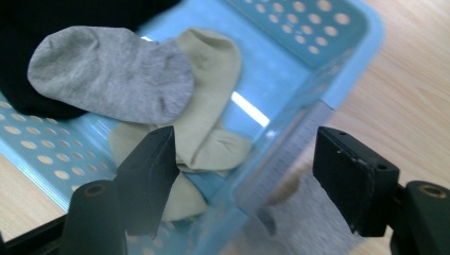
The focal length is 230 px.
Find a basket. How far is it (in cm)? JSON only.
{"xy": [308, 40], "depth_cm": 19.6}
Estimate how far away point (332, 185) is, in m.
0.085
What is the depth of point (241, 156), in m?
0.202
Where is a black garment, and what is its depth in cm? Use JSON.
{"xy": [33, 18], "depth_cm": 21.7}
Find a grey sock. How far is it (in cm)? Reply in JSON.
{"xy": [116, 74], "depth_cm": 20.9}
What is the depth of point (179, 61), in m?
0.191
